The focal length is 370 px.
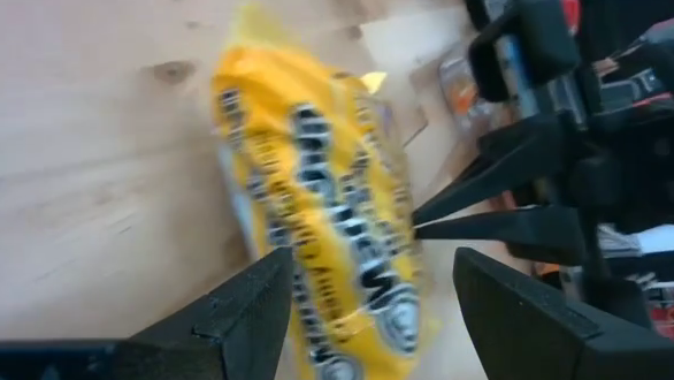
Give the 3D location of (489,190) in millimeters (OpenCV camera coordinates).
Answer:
(79, 0, 192)

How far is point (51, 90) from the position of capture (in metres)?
0.104

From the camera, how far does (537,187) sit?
0.646 feet

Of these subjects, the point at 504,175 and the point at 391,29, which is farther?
the point at 391,29

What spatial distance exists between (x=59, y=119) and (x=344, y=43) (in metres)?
0.166

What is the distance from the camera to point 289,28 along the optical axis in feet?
0.629

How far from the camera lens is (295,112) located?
0.123 m

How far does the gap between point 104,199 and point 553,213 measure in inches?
7.59

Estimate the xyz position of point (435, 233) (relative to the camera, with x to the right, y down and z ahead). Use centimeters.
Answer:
(5.3, 2.3, 19.9)

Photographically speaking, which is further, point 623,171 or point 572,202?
point 572,202

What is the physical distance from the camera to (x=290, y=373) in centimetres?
14.2

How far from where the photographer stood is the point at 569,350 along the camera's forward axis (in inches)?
2.33

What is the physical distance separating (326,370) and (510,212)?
5.01 inches

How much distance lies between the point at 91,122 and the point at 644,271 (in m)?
0.673

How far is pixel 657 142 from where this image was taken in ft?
0.509

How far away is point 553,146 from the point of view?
186 millimetres

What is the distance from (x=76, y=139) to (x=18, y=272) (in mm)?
38

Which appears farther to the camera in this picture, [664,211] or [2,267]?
[664,211]

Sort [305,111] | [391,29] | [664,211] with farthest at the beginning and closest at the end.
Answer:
[391,29] > [664,211] > [305,111]

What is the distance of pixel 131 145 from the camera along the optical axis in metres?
0.117

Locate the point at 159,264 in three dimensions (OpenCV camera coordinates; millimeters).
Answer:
(-55, 23, 115)

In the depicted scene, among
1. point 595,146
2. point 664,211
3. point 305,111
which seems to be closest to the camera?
point 305,111

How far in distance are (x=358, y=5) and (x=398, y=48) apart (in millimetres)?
50
